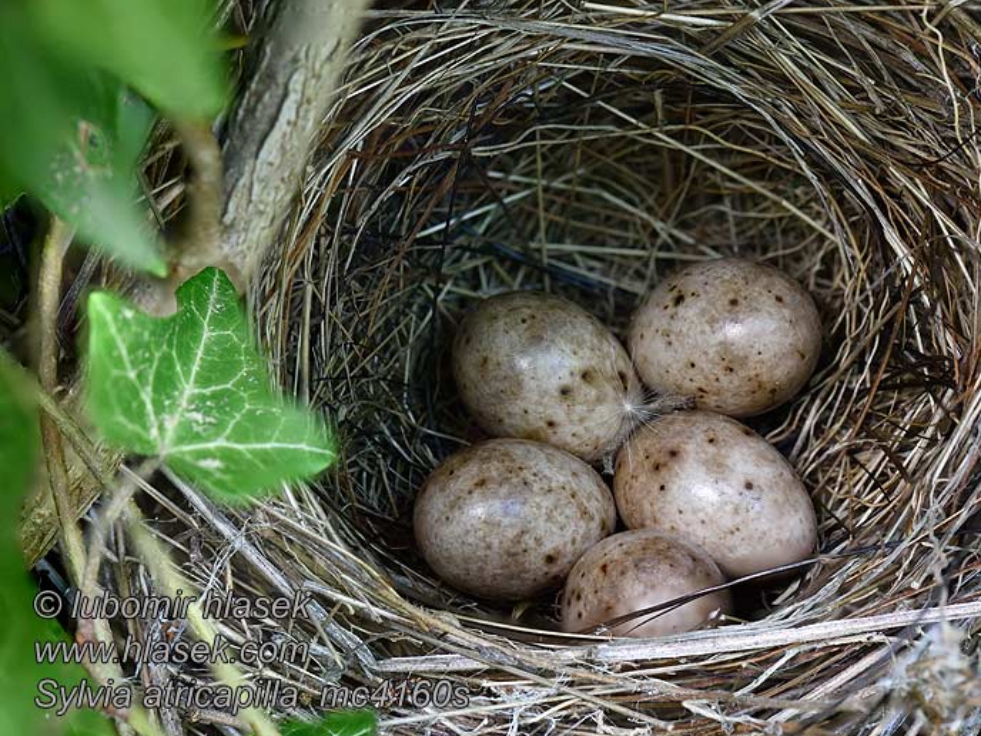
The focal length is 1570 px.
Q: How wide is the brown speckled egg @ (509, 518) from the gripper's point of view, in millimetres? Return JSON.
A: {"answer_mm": 15}
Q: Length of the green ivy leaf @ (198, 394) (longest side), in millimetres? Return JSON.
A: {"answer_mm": 20}
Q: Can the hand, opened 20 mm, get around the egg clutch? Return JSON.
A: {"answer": false}
